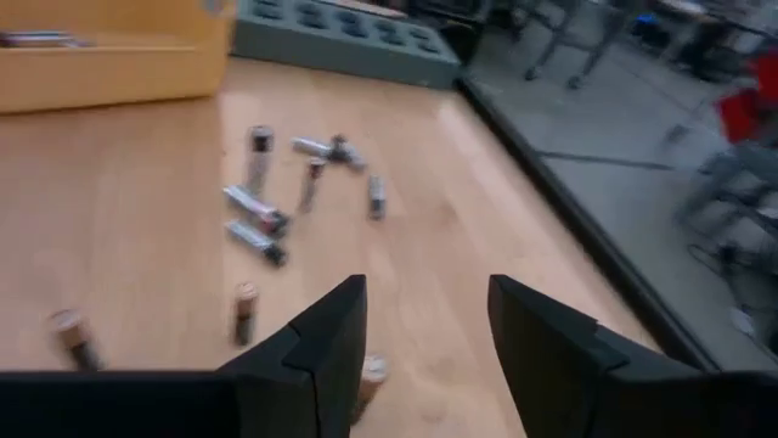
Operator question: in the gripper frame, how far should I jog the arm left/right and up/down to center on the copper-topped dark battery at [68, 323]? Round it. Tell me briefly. Move 0.13 metres left and 0.03 metres down.
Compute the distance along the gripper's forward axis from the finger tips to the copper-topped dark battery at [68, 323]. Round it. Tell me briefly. 0.03 metres.
